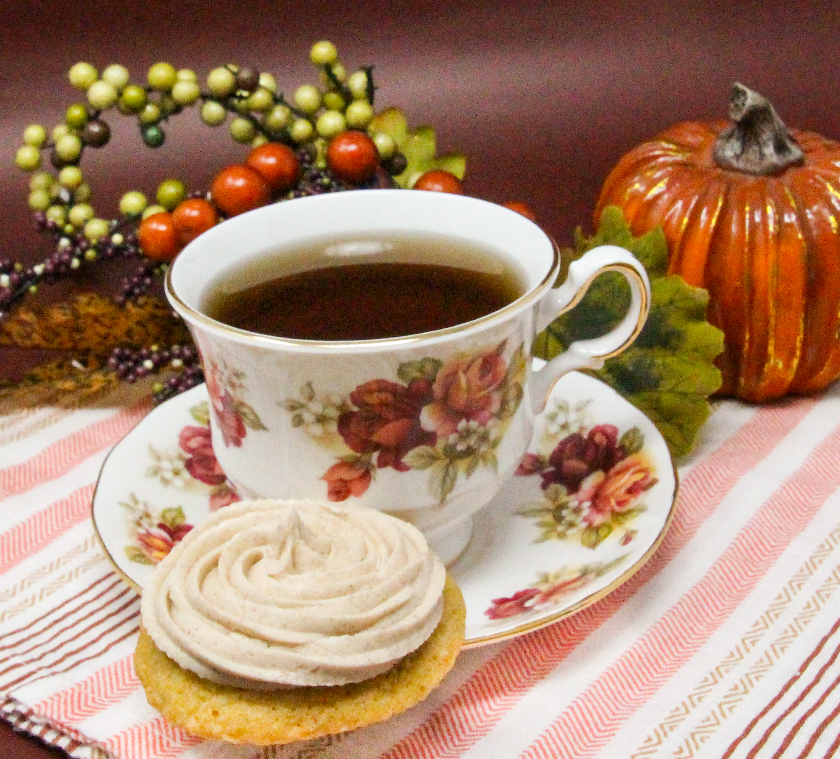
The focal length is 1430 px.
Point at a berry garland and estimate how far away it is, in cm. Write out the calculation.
Pixel: (181, 215)
Edge pixels: (0, 262), (373, 101)
Size in pixels = √((373 - 0)² + (262 - 101)²) = 406 px
Actual size ≈ 11.7 cm
Distance from the camera = focal length · actual size / size in pixels = 1430 · 11.7 / 406 = 41.2 cm
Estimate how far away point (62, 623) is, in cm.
33.0
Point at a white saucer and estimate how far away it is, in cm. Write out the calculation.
Pixel: (504, 531)
Edge pixels: (97, 493), (668, 519)
Size in pixels = √((668 - 97)² + (519 - 493)²) = 572 px
Actual size ≈ 13.9 cm
Distance from the camera = focal length · actual size / size in pixels = 1430 · 13.9 / 572 = 34.8 cm
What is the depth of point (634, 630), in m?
0.326
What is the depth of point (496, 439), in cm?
32.8
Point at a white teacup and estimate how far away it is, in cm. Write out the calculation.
Pixel: (395, 385)
Edge pixels: (207, 385), (633, 338)
Size in pixels = √((633 - 207)² + (385 - 338)²) = 429 px
Actual size ≈ 9.6 cm
Distance from the camera = focal length · actual size / size in pixels = 1430 · 9.6 / 429 = 32.0 cm
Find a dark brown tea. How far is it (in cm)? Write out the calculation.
Pixel: (365, 290)
Edge pixels: (207, 300), (522, 277)
Size in pixels = √((522 - 207)² + (300 - 277)²) = 316 px
Actual size ≈ 7.7 cm
Distance from the camera = focal length · actual size / size in pixels = 1430 · 7.7 / 316 = 34.8 cm
